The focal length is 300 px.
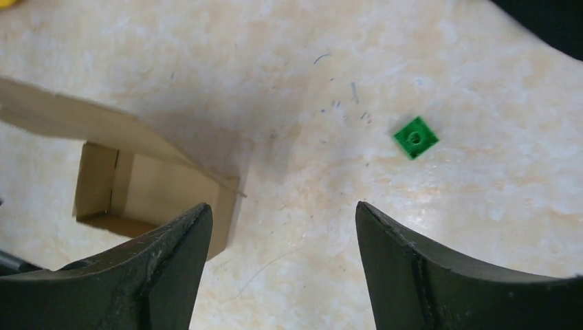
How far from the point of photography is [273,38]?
341 mm

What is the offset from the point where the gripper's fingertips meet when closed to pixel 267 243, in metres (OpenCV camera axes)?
(-0.024, 0.069, 0.199)

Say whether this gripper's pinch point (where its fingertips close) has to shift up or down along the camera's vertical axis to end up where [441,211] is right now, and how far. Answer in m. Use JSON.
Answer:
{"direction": "down", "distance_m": 0.025}

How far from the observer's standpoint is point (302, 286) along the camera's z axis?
0.340m

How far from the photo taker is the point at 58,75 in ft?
1.359

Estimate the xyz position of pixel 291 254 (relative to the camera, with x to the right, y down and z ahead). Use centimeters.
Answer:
(0.0, 10.1, 34.2)

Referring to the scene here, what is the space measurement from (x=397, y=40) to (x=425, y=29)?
0.098 ft

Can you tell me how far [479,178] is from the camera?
296mm

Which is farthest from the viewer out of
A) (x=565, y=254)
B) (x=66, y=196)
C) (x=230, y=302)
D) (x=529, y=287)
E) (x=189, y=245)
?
(x=66, y=196)

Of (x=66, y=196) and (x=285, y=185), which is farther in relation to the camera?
(x=66, y=196)

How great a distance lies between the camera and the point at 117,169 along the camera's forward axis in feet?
1.287

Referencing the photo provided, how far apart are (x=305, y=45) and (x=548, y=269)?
1.098ft

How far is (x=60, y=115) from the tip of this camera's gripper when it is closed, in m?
0.197

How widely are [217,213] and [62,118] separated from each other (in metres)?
0.179

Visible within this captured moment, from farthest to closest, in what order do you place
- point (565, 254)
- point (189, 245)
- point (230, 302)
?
point (230, 302), point (565, 254), point (189, 245)

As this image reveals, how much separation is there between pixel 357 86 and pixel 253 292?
26.7cm

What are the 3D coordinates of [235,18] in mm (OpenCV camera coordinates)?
(-67, -177, 351)

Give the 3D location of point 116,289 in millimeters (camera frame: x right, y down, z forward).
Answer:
(-39, 27, 66)

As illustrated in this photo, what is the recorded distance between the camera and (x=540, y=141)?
0.282 meters

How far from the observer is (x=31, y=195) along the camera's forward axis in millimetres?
431

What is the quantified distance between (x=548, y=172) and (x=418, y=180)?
0.118 metres

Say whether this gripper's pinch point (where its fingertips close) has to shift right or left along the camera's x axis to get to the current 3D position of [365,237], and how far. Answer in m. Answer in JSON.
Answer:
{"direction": "right", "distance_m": 0.037}

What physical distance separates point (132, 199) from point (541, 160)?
0.465m

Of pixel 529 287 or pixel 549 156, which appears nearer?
pixel 529 287

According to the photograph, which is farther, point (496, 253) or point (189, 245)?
point (496, 253)

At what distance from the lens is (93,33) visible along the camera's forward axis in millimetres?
399

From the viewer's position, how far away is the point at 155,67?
1.241 feet
